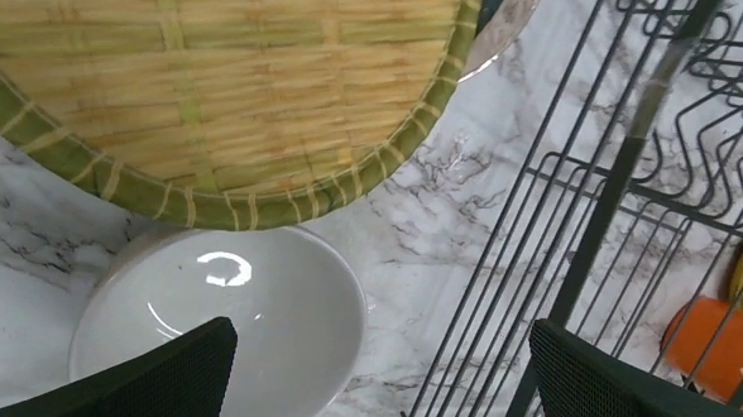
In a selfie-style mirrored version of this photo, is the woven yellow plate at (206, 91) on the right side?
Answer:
Yes
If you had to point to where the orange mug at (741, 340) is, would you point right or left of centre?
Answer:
Right
